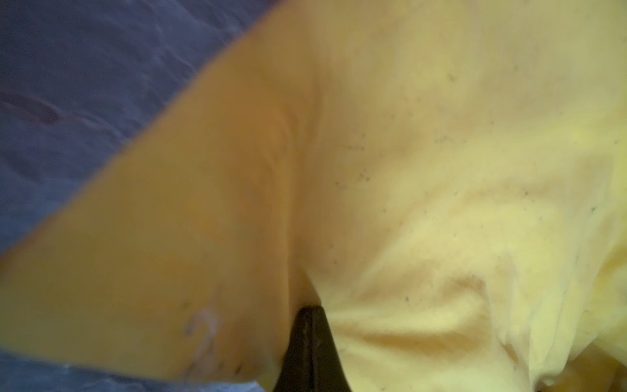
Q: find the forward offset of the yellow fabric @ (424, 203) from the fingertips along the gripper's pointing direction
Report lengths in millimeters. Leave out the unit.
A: 18
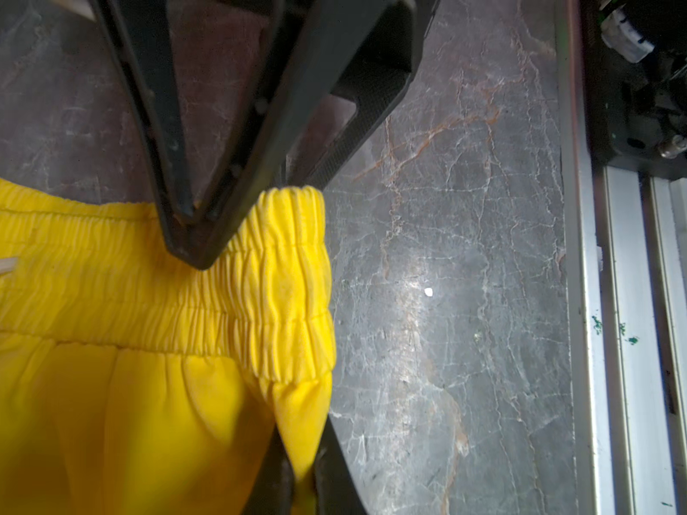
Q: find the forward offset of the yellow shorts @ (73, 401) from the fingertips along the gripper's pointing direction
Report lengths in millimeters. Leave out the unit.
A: 15
